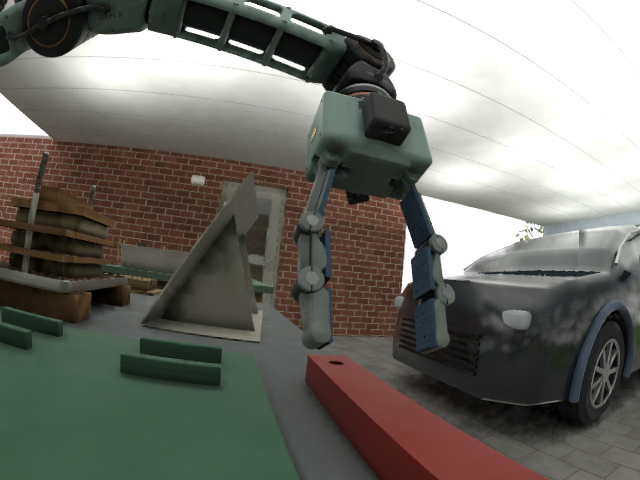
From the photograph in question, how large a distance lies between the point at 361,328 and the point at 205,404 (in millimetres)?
5038

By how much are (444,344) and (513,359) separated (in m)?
1.669

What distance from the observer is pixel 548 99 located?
211.7 centimetres

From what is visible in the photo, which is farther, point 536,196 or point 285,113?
point 536,196

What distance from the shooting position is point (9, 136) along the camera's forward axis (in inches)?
142.46

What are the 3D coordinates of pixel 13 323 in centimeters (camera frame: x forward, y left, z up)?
(25.2, 35.1, -9.6)

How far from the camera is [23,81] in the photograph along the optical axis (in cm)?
217.7

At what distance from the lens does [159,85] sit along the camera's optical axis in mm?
2621

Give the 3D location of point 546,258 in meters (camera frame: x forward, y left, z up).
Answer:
(2.218, -1.825, -0.149)

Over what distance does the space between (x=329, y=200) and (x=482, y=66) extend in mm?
3331

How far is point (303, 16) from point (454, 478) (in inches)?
15.52

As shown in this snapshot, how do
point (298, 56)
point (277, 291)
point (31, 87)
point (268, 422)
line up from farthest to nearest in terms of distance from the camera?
1. point (277, 291)
2. point (31, 87)
3. point (298, 56)
4. point (268, 422)

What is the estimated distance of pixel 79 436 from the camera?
0.395ft

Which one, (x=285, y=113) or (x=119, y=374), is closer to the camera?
(x=119, y=374)

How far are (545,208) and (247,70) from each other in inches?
219.13

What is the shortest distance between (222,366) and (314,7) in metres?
2.065

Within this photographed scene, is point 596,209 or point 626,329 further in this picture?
point 596,209

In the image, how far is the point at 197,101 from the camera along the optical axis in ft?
9.687

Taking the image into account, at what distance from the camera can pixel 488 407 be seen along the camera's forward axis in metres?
1.960

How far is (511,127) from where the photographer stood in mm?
2730

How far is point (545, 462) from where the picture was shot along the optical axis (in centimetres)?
109.3

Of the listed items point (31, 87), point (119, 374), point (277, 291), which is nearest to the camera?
point (119, 374)

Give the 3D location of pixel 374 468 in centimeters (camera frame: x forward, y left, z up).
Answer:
(15.2, -3.0, -12.8)
